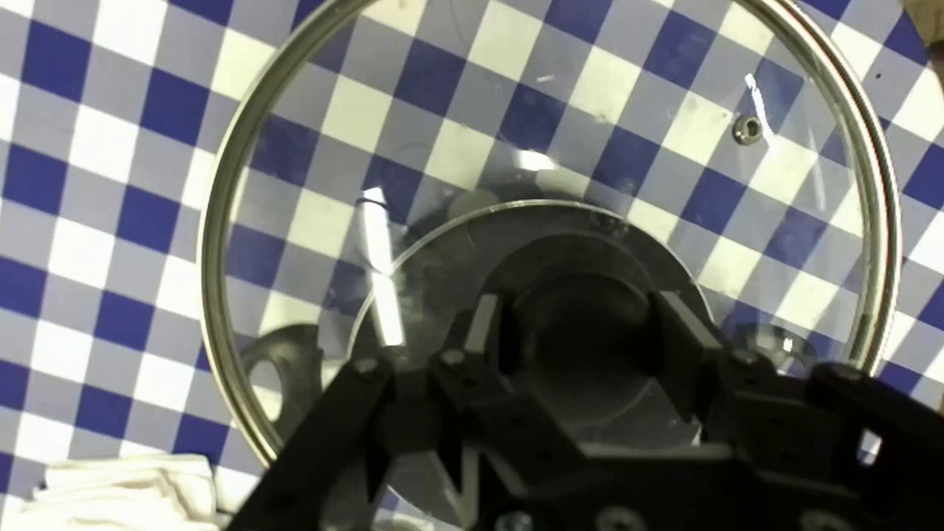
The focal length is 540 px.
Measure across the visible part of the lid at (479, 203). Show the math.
True size ≈ 23.6 cm
Edge pixels: (201, 246), (883, 142)
Size in pixels = √((883 - 201)² + (246 - 142)²) = 690 px
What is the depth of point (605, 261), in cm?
16.2
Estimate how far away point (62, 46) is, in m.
0.372
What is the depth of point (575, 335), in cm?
14.8
